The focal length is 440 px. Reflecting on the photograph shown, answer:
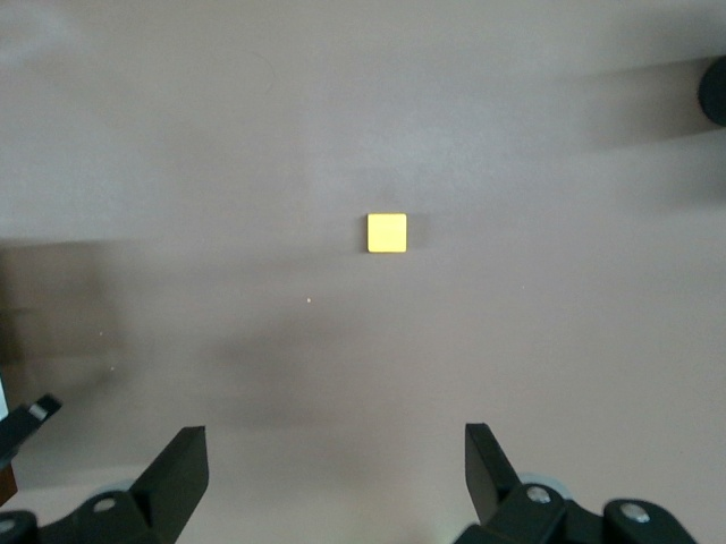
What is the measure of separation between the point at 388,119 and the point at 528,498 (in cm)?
55.7

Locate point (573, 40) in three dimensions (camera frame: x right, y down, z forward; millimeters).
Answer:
(275, -310, 577)

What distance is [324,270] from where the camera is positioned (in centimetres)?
63.1

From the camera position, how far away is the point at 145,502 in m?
0.112

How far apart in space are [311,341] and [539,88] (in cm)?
47.4

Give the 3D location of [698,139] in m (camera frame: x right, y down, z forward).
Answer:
(0.457, -0.184, 0.598)

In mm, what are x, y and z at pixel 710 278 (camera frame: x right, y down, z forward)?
(499, 6, 629)

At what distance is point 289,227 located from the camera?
62.0cm

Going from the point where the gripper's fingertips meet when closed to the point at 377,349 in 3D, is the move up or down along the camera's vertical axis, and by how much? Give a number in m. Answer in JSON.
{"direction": "down", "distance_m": 0.052}

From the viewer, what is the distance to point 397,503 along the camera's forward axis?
0.692 metres

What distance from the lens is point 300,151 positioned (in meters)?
0.603

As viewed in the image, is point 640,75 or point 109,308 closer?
point 640,75

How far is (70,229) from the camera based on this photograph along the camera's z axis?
0.620 meters

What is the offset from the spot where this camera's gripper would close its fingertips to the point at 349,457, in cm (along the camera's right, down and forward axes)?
(-1.4, 22.5, 51.5)

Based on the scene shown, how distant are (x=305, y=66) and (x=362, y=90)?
0.082m

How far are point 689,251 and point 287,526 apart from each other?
738 millimetres

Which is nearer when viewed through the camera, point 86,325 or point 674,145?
point 674,145

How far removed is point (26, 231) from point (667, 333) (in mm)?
943

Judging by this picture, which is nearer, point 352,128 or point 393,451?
point 352,128

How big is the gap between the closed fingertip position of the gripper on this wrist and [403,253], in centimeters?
47.6

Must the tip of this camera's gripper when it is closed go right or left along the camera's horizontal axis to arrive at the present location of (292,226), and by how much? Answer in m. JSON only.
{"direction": "left", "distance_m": 0.093}

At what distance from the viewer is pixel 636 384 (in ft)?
2.157

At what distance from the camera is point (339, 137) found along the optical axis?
1.968 ft

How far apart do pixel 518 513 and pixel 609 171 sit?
0.623 metres

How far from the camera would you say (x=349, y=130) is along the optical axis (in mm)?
598
